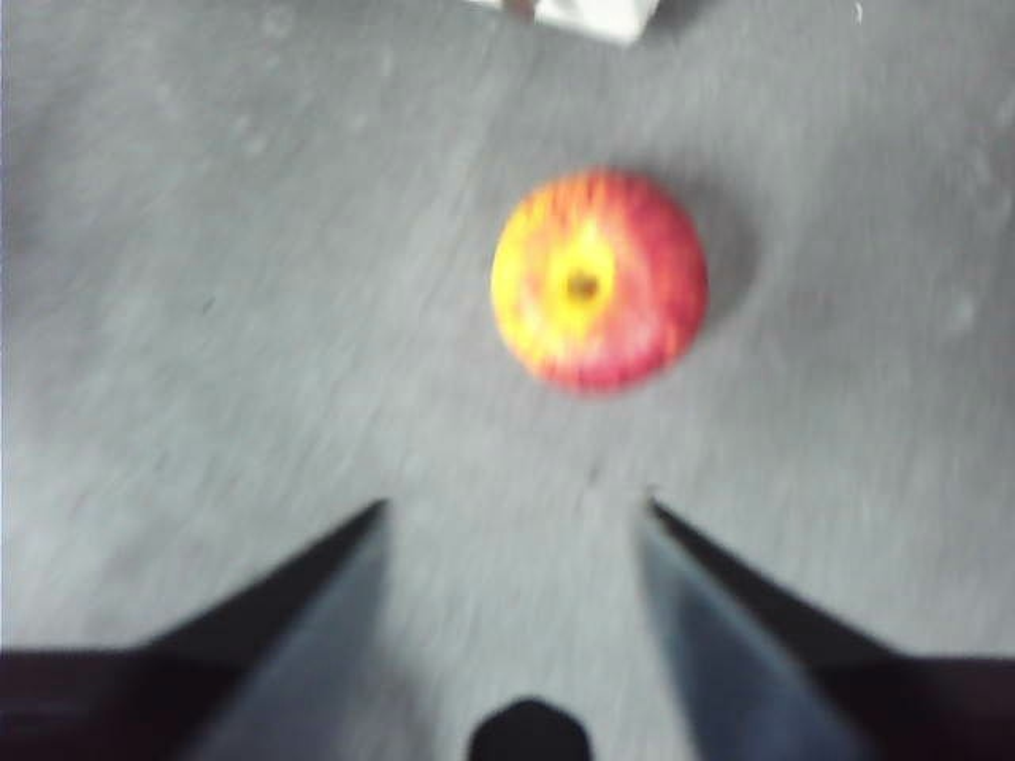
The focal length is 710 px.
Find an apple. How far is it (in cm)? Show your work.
Pixel: (600, 273)
Opposite edges: (571, 175), (624, 385)
Apparent span = √((624 - 571)² + (385 - 175)²) = 217 px
Physical span ≈ 7.1 cm
Distance from the camera = focal length · physical span / apparent span = 710 · 7.1 / 217 = 23.2 cm
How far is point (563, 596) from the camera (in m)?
0.282
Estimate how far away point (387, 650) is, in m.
0.297
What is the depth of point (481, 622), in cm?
28.9
